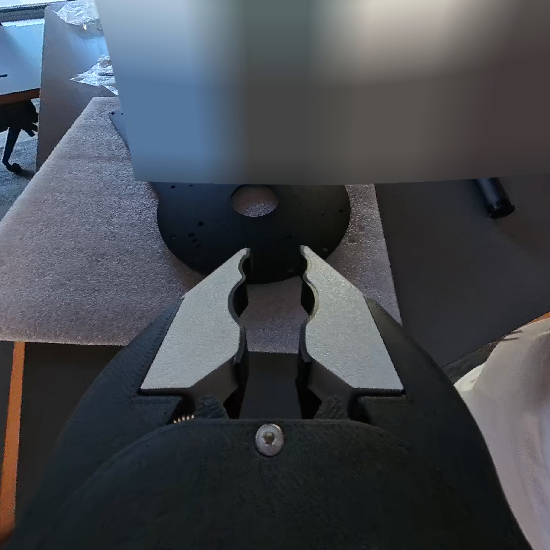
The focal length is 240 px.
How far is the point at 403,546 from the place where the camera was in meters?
0.038

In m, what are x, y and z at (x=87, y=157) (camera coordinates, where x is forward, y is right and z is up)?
(0.234, -0.182, 0.115)

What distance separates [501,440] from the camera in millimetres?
151

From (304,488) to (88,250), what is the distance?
0.212m

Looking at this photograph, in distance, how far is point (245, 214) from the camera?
7.96 inches

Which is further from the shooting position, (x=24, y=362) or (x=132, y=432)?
(x=24, y=362)

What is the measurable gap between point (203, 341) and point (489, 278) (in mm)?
217

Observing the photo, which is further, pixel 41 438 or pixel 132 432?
pixel 41 438

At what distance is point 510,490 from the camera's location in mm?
144

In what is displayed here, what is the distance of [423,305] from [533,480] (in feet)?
0.362

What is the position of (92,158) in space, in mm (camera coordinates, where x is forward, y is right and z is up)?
(233, -176, 113)

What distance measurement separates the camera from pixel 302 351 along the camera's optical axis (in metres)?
0.074

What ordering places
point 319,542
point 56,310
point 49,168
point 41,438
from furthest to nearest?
point 49,168 → point 56,310 → point 41,438 → point 319,542

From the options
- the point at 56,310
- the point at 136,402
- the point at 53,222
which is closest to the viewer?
the point at 136,402

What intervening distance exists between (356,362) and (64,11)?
0.651 m

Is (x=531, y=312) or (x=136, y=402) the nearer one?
(x=136, y=402)

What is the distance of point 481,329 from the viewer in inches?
6.52

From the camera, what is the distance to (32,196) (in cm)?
21.0

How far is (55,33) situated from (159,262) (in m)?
0.477

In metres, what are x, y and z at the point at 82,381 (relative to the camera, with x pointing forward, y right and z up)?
(0.148, -0.115, -0.064)

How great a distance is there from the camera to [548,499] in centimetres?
13.1

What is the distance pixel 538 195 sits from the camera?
22.5 cm

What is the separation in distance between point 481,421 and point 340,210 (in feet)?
0.548
